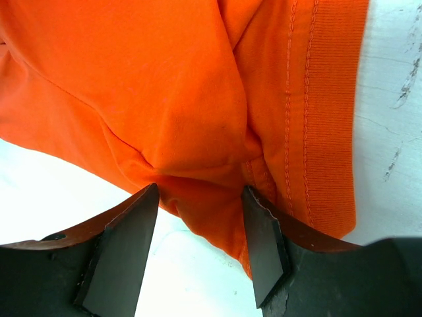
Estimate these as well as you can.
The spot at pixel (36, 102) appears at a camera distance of 21.4 cm.
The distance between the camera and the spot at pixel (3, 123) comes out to 25.2 cm.
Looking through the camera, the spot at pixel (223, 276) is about 18.0 cm away.
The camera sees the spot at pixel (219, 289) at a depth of 18.6 cm.
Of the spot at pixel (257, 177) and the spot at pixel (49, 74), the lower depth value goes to the spot at pixel (257, 177).
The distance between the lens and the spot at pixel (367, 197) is 11.7 cm.
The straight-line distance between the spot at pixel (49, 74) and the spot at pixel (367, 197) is 21.5 cm.
